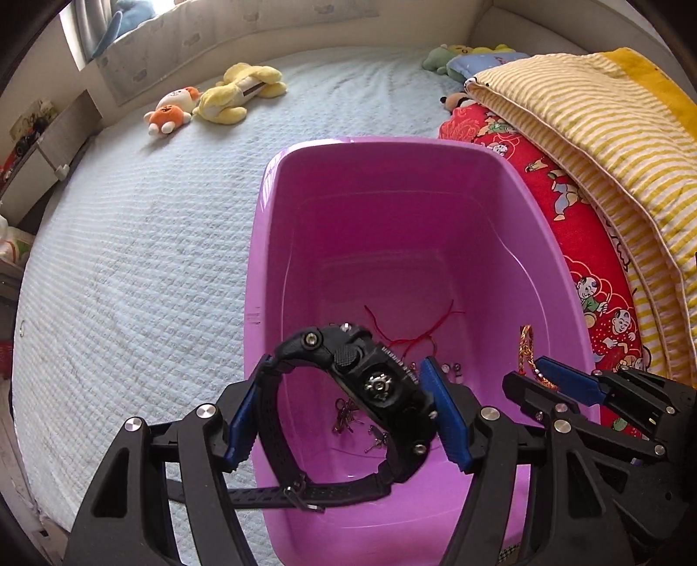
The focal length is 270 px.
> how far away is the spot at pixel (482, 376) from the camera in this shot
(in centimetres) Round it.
30 centimetres
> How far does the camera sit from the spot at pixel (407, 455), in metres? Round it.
0.08 metres
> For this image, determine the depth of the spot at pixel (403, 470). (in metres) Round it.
0.08 metres
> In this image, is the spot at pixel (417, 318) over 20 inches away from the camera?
nope
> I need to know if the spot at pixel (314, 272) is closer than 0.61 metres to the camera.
yep
